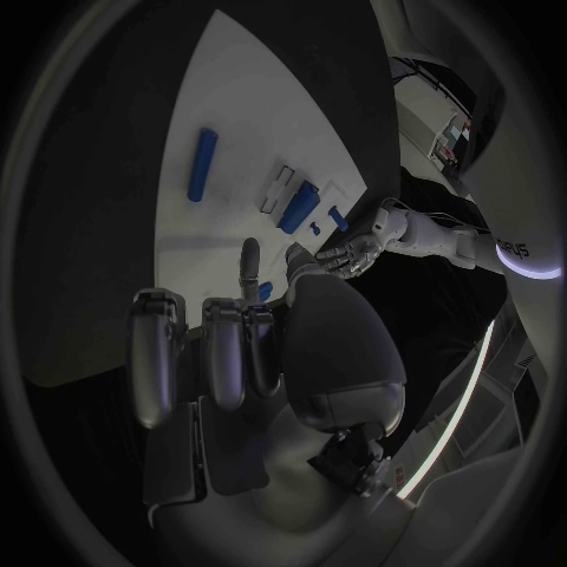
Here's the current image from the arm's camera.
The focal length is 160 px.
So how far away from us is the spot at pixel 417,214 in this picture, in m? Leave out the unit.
0.376

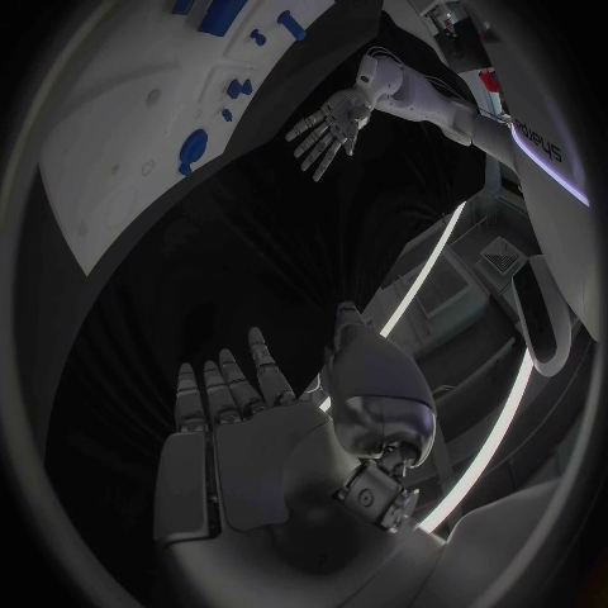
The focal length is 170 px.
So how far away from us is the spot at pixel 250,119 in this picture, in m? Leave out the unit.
0.327

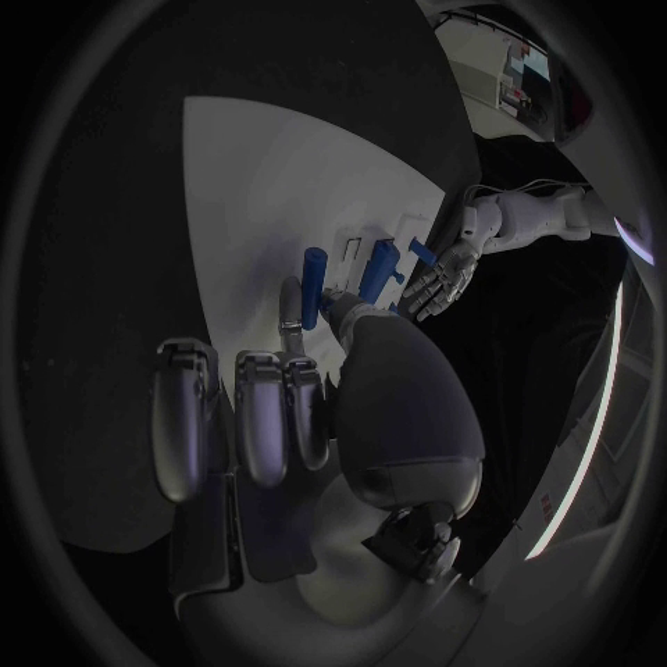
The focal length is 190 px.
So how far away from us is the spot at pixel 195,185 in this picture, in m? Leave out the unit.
0.063

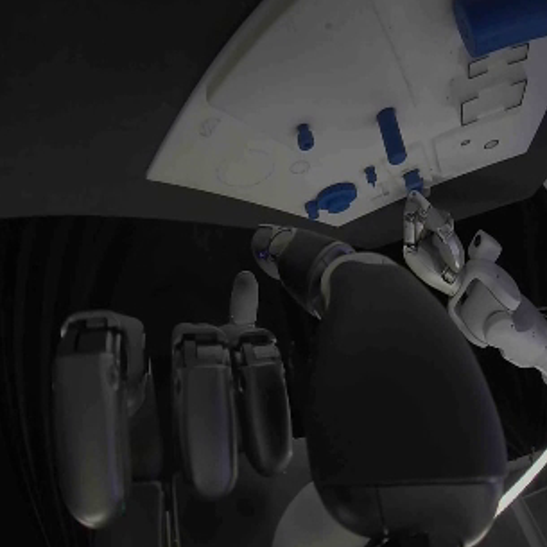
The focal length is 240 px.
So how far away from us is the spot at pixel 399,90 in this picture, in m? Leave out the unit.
0.153

